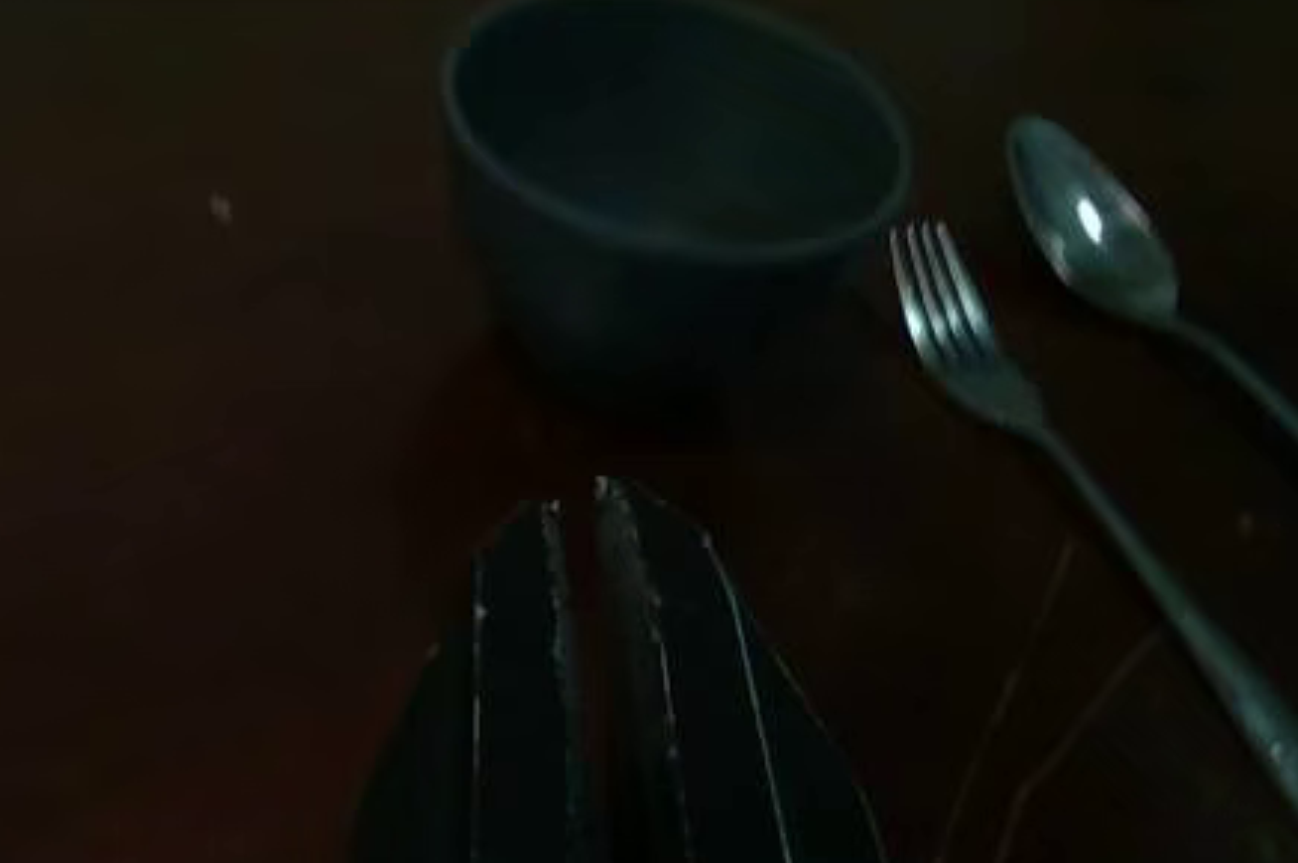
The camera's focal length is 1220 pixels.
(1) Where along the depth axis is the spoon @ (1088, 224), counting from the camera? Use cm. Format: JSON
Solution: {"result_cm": 35}
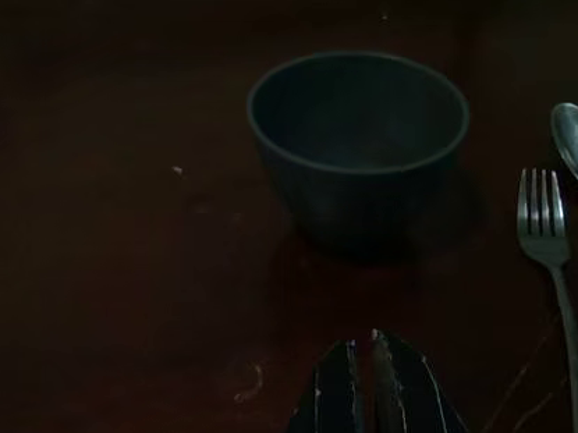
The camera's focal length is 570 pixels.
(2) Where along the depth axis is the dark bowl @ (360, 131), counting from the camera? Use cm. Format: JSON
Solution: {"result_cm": 31}
